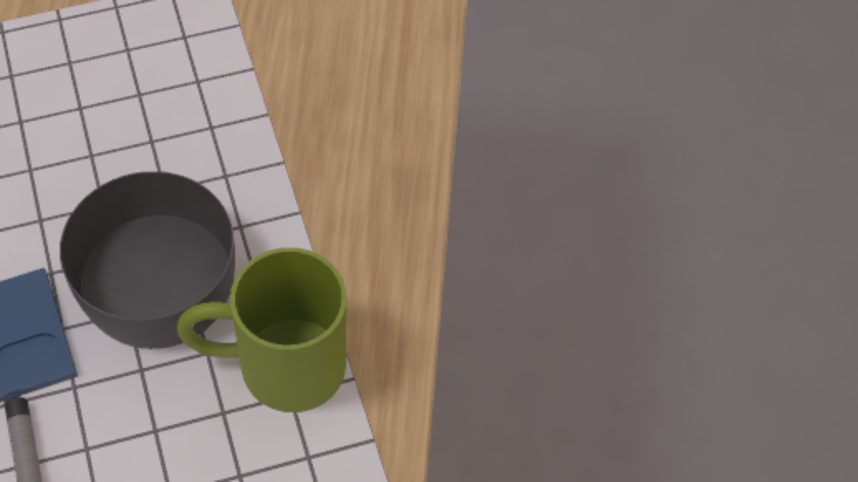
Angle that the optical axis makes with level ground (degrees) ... 58
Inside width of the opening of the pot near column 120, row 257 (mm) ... 113
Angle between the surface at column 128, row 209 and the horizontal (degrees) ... 81
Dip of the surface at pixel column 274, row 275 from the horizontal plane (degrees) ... 90
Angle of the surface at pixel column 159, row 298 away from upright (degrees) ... 90
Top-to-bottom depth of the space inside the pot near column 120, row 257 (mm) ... 48
